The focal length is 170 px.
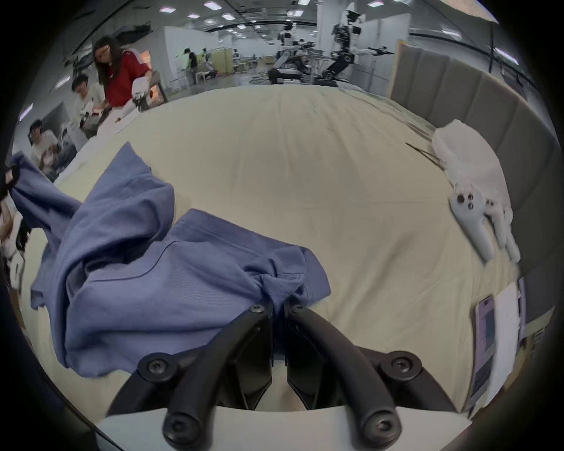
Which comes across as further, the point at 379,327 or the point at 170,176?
the point at 170,176

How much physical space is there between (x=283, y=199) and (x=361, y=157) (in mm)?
151

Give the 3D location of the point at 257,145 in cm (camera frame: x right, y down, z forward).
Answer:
(-3.7, -12.1, 23.2)

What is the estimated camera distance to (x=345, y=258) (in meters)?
0.136

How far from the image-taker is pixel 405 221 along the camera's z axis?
0.159m

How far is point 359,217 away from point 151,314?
20.1 cm

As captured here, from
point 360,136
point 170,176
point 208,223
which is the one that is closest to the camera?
point 208,223

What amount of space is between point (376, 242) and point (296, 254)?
8.3 centimetres

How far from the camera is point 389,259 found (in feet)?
0.439

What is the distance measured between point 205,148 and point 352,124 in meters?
0.298

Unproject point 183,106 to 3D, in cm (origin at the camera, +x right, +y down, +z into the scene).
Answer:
(-36.0, -43.5, 43.5)

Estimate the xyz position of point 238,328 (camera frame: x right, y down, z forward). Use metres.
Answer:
(-0.020, 0.048, 0.067)

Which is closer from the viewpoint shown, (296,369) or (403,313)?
(296,369)

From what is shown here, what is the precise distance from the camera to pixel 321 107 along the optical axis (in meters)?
0.356

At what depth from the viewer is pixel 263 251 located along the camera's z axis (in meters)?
0.129

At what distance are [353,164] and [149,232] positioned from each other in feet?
0.836

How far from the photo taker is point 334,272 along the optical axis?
129 mm

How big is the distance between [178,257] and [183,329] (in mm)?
54

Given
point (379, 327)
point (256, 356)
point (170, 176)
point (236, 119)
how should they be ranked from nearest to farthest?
1. point (256, 356)
2. point (379, 327)
3. point (170, 176)
4. point (236, 119)

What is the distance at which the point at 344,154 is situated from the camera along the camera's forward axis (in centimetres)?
22.4

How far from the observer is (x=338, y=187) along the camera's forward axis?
7.20 inches

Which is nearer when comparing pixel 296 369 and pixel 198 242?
pixel 296 369

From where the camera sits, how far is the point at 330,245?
0.469 ft
